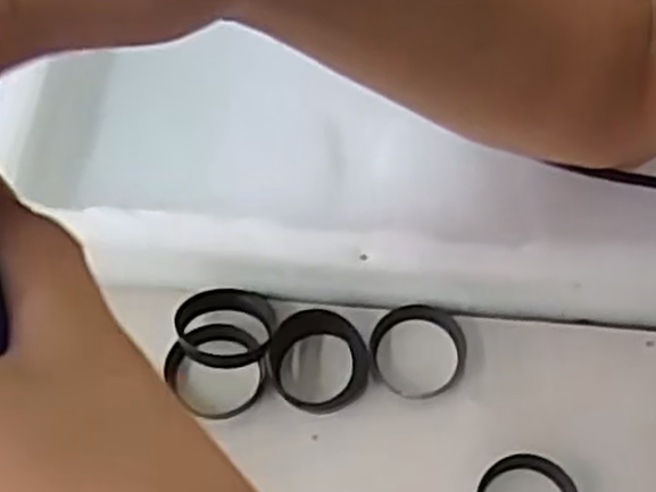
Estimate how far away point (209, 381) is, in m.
0.390
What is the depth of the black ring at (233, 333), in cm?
39.6
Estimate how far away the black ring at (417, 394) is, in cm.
40.2
